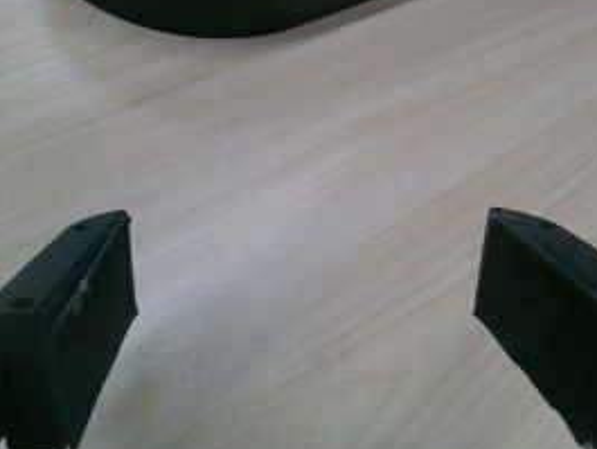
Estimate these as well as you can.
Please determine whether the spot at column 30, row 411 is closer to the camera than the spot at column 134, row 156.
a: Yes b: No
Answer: a: Yes
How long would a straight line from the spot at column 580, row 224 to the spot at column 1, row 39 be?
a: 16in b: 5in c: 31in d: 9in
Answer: d: 9in
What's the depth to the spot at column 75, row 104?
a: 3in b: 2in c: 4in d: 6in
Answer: d: 6in
